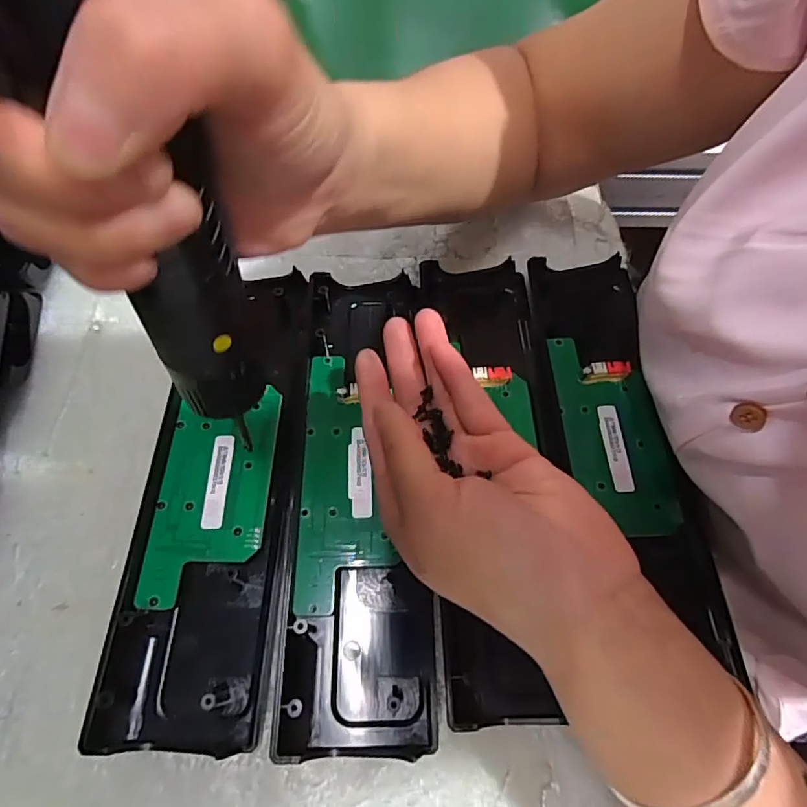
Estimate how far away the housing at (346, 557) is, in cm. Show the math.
Opposite edges: (355, 285), (352, 755)
Physical span ≈ 24.5 cm
Span in the image = √((355 − 352)² + (755 − 285)²) = 470 px
Focal length ≈ 500 px
Distance from the camera = focal length × physical span ÷ span in the image = 500 × 24.5 ÷ 470 = 26.1 cm
